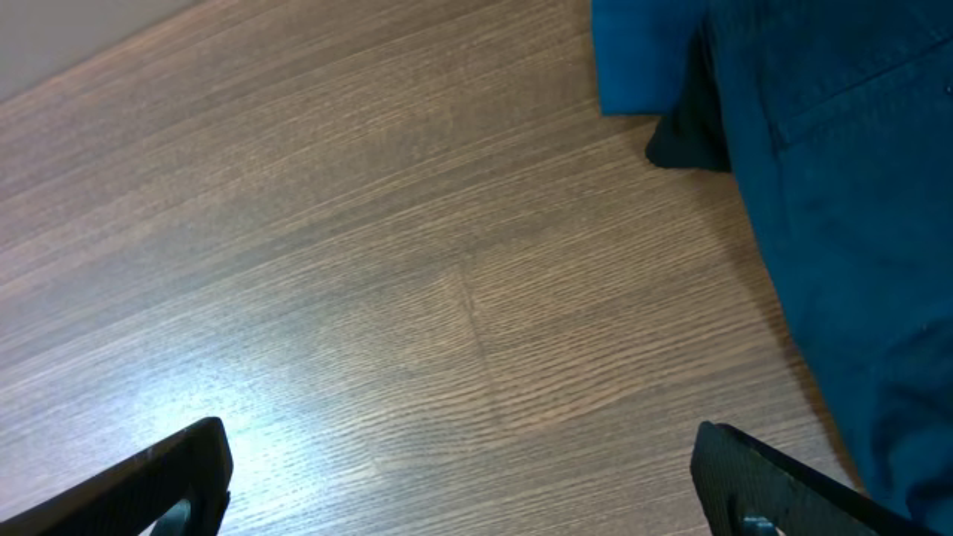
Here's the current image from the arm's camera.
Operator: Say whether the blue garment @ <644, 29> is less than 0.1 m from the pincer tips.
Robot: no
